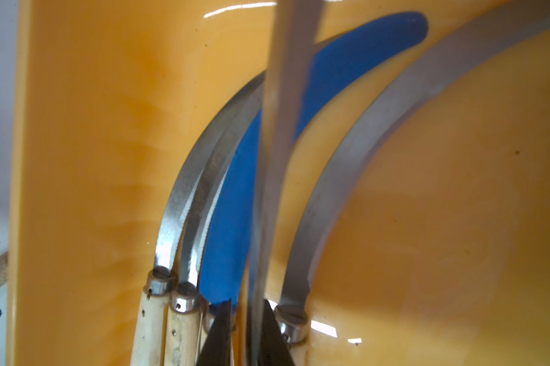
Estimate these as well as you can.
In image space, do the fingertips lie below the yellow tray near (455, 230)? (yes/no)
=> yes
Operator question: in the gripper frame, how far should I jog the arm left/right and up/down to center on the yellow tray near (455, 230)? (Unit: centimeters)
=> 8.9 centimeters to the right, 2.9 centimeters up
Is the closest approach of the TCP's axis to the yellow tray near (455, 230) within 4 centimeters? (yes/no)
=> no
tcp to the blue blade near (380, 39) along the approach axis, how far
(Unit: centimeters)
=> 5.1 centimeters
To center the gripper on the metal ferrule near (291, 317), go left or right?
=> right
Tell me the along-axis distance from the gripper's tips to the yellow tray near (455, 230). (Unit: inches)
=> 0.6 inches
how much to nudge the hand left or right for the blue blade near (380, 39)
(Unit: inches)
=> 2.2 inches to the right
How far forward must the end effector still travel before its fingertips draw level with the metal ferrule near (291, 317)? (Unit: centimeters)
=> 0.8 centimeters
